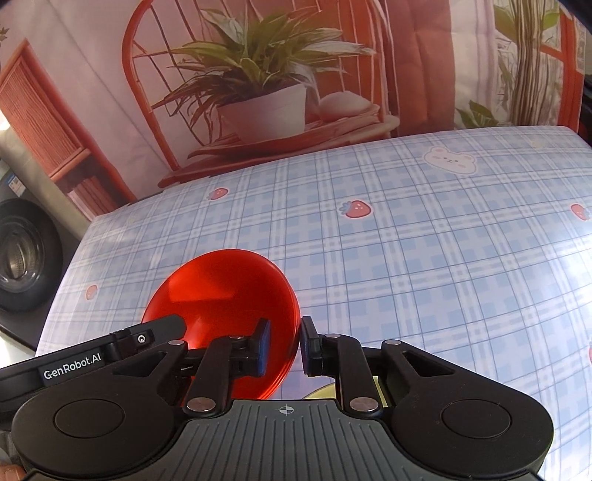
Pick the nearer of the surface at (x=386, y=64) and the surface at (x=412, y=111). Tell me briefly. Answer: The surface at (x=386, y=64), I think.
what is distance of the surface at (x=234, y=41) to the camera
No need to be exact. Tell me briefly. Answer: 30cm, roughly.
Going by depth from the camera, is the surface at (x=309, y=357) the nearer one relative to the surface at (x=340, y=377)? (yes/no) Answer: no
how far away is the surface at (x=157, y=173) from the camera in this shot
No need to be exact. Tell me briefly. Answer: It's about 49cm away.
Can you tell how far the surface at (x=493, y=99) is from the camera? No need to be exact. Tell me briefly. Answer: Its depth is about 34cm.
